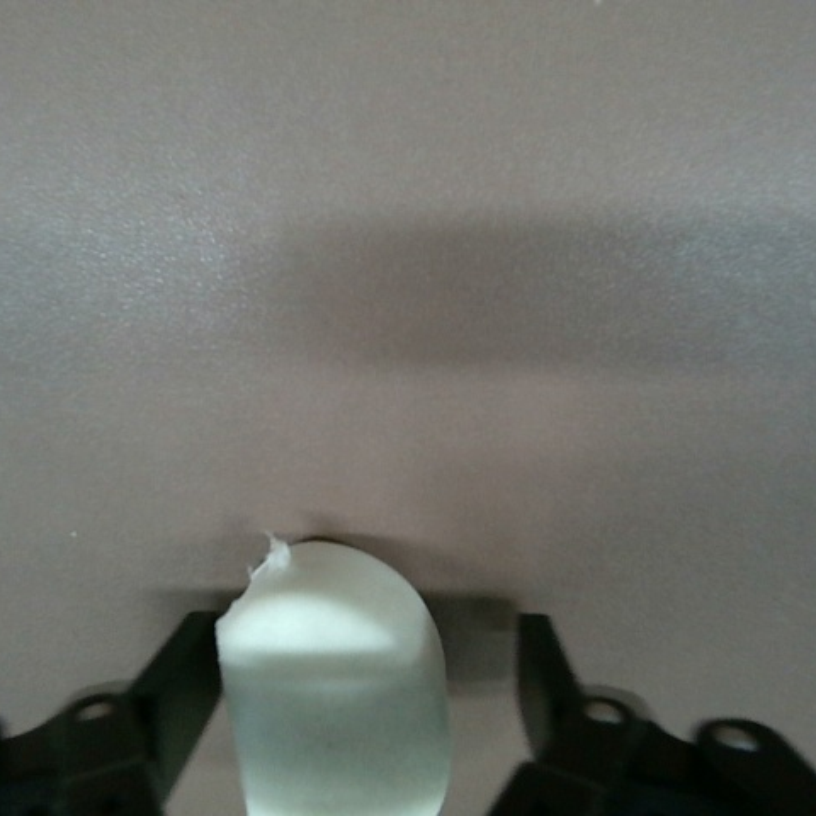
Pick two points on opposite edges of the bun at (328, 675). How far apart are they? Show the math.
Physical size ≈ 4.5 cm
Opposite edges: (221, 675), (446, 675)
Size in the image = 446 − 221 = 225 px
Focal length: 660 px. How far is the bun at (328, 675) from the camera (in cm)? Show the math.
Depth = focal length × physical size ÷ size in the image = 660 × 4.5 ÷ 225 = 13.2 cm
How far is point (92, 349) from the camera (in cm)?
13.5
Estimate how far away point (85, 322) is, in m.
0.134
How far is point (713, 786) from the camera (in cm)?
9.7
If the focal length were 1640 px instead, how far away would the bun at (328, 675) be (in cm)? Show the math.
Depth = focal length × physical size ÷ size in the image = 1640 × 4.5 ÷ 225 = 32.8 cm
